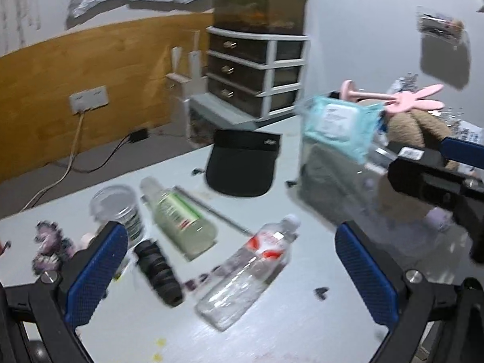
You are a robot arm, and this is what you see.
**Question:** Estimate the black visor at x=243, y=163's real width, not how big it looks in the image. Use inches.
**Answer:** 6 in

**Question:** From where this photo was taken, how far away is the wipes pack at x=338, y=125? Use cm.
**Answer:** 39 cm

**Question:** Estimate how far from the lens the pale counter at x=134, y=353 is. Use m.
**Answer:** 0.24 m

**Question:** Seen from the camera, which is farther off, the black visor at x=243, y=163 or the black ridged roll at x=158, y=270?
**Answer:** the black visor

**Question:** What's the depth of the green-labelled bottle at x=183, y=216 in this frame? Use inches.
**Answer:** 16 in

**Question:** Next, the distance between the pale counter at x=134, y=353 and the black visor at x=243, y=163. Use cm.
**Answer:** 44 cm

